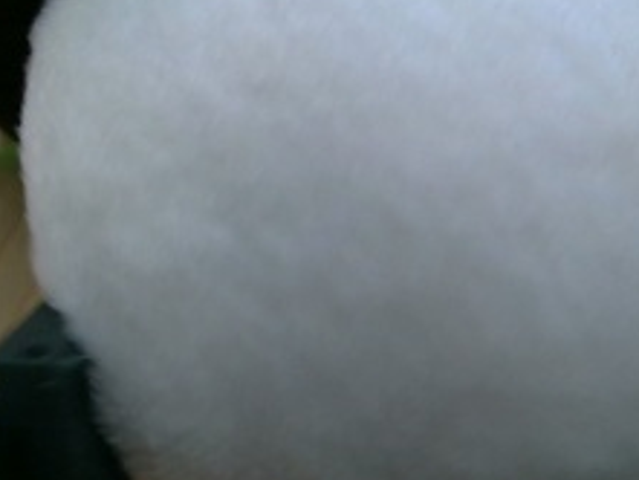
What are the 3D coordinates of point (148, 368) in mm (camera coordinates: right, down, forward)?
(-18, 13, 65)

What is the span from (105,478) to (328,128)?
47 mm

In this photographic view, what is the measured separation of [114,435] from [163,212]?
0.090 feet

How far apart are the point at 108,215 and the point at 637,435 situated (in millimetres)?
57

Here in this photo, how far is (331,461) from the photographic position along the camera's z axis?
0.06 metres

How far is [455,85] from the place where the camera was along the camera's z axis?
0.06 m

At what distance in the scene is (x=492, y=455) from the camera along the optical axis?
6.0 centimetres

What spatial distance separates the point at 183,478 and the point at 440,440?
2.9 centimetres

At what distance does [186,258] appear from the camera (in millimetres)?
61

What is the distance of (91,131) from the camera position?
6.5 centimetres

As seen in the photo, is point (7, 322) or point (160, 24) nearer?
point (160, 24)

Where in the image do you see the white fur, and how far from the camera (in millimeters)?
(455, 250), 55 millimeters

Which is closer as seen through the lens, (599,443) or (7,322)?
(599,443)

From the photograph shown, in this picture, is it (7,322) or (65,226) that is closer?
(65,226)

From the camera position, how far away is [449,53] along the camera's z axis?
55 mm

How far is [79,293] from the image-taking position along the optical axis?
0.07 m

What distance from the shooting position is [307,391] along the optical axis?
0.06 meters

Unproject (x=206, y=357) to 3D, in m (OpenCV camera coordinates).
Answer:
(-0.011, 0.012, 0.062)
